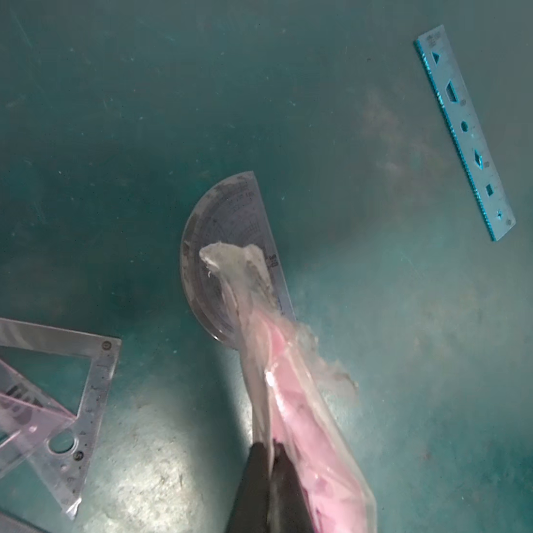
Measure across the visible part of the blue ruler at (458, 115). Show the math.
Physical size ≈ 15.6 cm
Endpoints: (427, 32), (503, 234)
Apparent size = sqrt((503 - 427)^2 + (234 - 32)^2) = 216 px
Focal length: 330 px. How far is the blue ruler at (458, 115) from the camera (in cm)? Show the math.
Distance = focal length * physical size / apparent size = 330 * 15.6 / 216 = 23.8 cm
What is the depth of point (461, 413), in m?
0.25
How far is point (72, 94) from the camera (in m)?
0.15
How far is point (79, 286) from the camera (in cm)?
15.0
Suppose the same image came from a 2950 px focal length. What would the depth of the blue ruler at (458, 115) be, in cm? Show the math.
Distance = focal length * physical size / apparent size = 2950 * 15.6 / 216 = 213.1 cm
